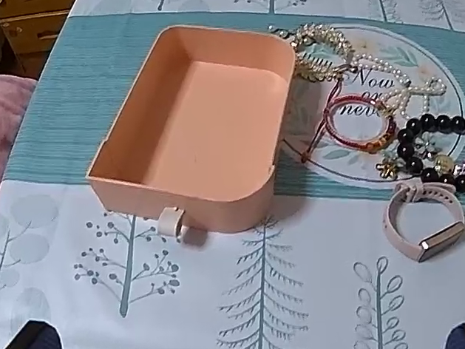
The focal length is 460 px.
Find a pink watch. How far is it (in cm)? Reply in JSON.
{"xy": [408, 192], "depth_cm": 34.4}
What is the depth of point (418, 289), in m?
0.316
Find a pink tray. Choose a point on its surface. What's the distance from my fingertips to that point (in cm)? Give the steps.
Where the fingertips would meet: at (247, 316), depth ≈ 13.1 cm
Pink tray: at (191, 142), depth ≈ 38.6 cm
Forward = object depth − fingertip depth = 38.6 − 13.1 = 25.5 cm
Right of the fingertips ≈ -4.8 cm
Down from the fingertips ≈ -8.2 cm
Straight-line distance = √(forward² + right² + down²) = √(25.5² + (-4.8)² + (-8.2)²) = 27.2 cm
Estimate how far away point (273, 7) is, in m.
0.479
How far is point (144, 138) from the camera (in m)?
0.382
